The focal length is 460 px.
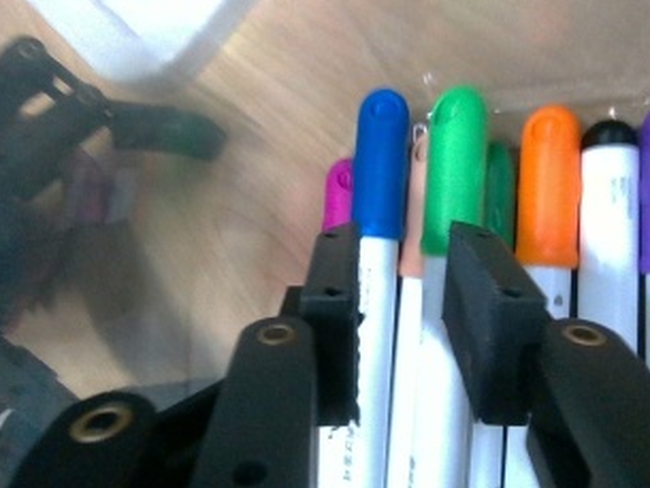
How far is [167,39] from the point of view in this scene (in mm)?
217

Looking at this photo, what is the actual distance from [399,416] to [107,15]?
23.0cm

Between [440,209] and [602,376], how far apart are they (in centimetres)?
7.1

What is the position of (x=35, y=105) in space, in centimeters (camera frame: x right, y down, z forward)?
(-9.8, -4.7, 16.4)

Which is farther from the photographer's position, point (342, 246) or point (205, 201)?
point (205, 201)

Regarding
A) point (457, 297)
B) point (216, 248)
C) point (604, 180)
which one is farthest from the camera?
point (216, 248)

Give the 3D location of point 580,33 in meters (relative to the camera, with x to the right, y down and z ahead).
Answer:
(0.084, -0.069, 0.145)

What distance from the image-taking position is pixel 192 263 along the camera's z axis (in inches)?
7.89

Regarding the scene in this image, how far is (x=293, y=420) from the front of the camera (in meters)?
0.056

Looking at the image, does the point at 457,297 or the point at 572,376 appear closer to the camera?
the point at 572,376

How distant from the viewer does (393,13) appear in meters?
0.172

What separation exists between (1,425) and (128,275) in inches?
3.15

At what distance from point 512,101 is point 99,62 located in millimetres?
196

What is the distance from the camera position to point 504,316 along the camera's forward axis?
0.073m

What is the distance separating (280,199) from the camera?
0.185 metres

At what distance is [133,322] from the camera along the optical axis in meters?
0.210

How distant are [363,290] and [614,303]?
0.223 feet

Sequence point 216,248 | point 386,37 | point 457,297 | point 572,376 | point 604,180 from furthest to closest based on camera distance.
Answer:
1. point 216,248
2. point 386,37
3. point 604,180
4. point 457,297
5. point 572,376

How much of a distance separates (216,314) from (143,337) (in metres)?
0.039

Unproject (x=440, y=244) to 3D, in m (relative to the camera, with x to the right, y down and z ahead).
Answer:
(0.031, 0.000, 0.124)

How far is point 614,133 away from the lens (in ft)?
0.398

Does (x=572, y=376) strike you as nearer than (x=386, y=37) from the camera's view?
Yes

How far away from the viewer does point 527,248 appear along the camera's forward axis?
127mm
